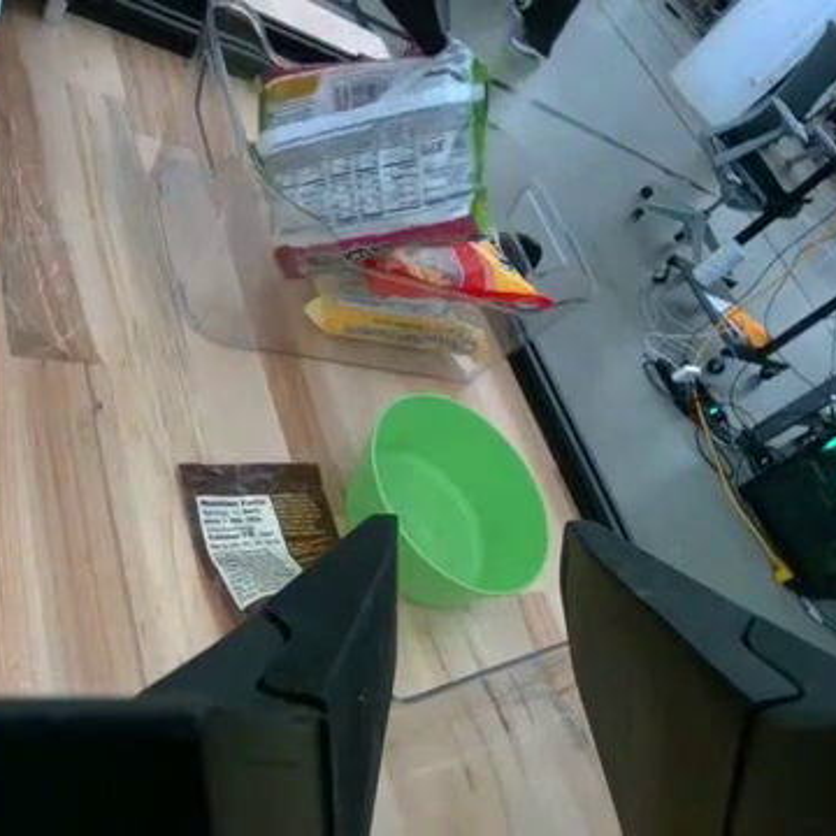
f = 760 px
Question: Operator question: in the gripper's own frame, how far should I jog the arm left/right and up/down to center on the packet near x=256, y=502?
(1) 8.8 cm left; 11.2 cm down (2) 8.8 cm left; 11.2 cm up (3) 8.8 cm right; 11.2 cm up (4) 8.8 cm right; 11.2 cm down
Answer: 1

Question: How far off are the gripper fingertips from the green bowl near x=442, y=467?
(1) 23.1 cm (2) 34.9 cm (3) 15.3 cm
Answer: 2

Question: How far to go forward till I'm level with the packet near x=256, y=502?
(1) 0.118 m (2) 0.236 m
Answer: 2

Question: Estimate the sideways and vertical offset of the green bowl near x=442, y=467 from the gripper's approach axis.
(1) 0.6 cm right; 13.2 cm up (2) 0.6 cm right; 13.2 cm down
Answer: 2

